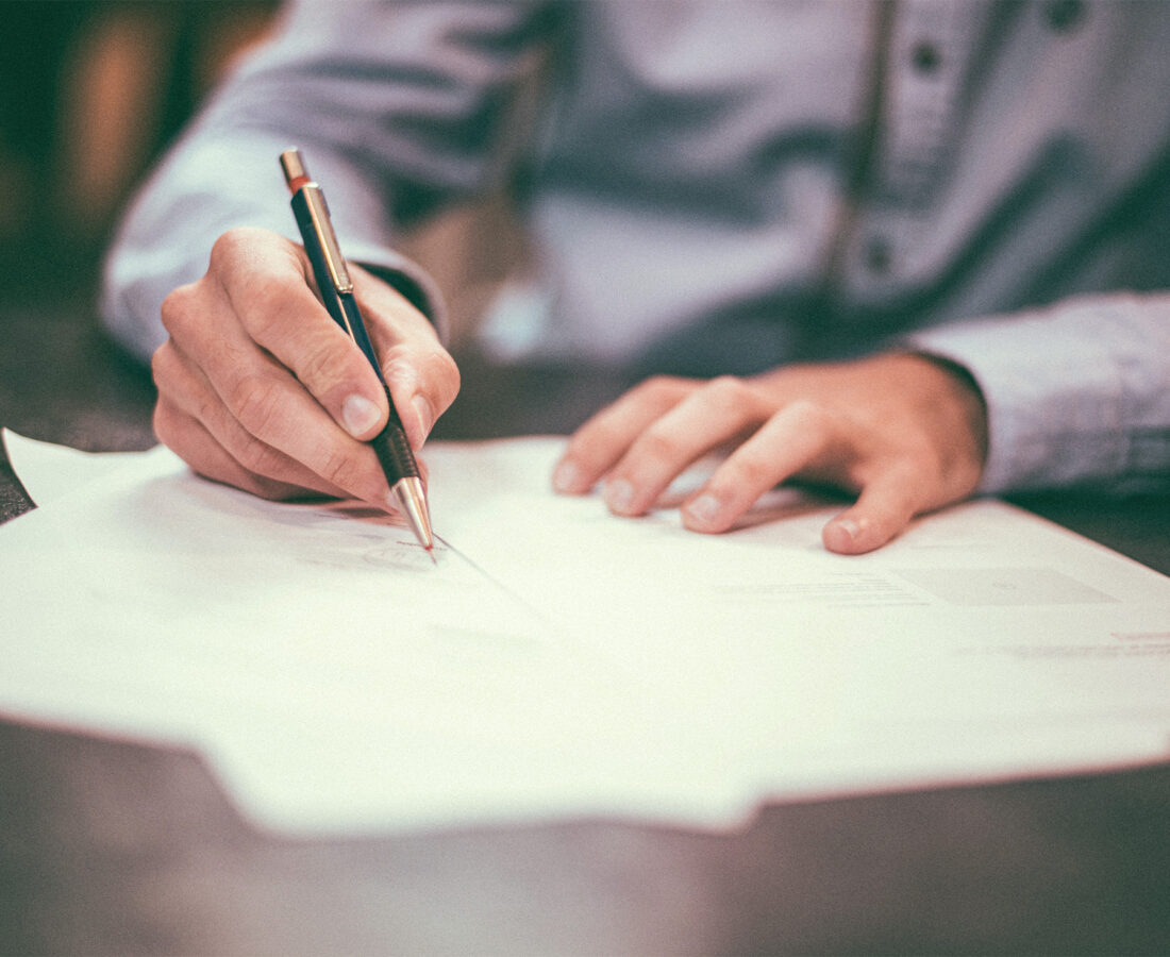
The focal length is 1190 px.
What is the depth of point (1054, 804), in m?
0.24
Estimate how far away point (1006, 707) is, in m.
0.27
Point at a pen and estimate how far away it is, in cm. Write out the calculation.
Position in the image: (354, 328)
Edges: (288, 152), (432, 559)
Size in the image = √((432 - 288)² + (559 - 152)²) = 432 px
Real size ≈ 13.0 cm
Depth = focal length × real size / size in the image = 1190 × 13.0 / 432 = 35.8 cm
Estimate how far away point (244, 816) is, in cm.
22.8
